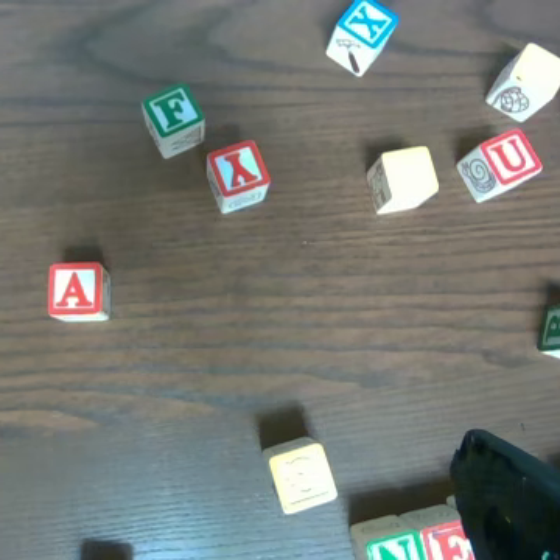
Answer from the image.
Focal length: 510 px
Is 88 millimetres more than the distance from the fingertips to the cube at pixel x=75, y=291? Nope
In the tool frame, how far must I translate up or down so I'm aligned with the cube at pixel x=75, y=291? 60 millimetres down
